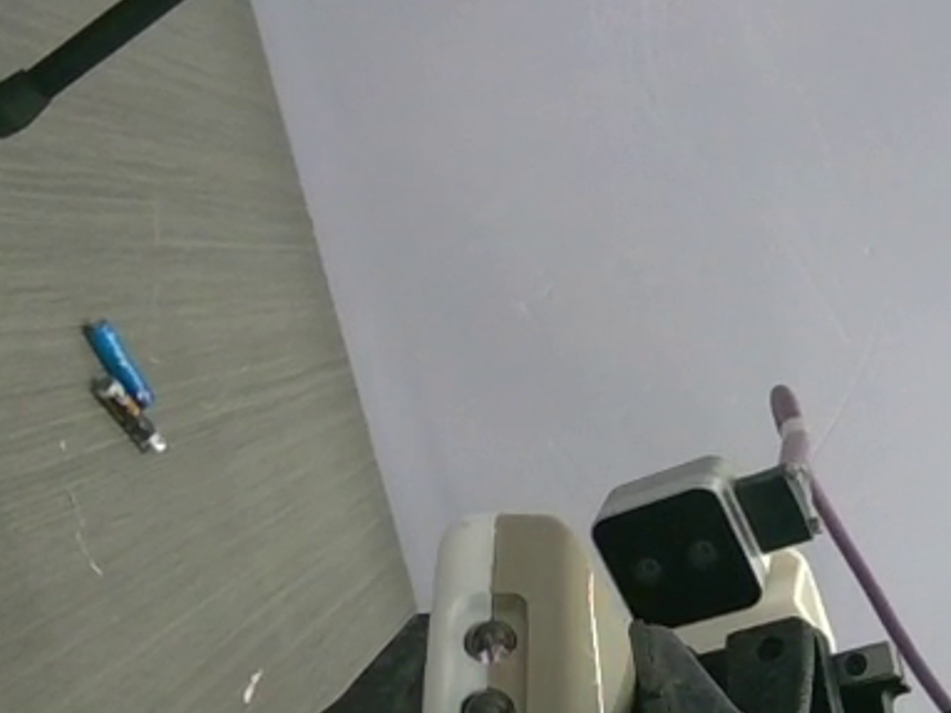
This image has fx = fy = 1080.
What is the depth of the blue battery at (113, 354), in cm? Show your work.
Real span ≈ 4.4 cm
Endpoints: (92, 322), (148, 407)
Span in the image = √((148 − 92)² + (407 − 322)²) = 102 px
Depth = focal length × real span / span in the image = 1080 × 4.4 / 102 = 46.6 cm
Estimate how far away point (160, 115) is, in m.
0.576
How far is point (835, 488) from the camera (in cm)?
80.1
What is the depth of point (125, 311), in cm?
49.8
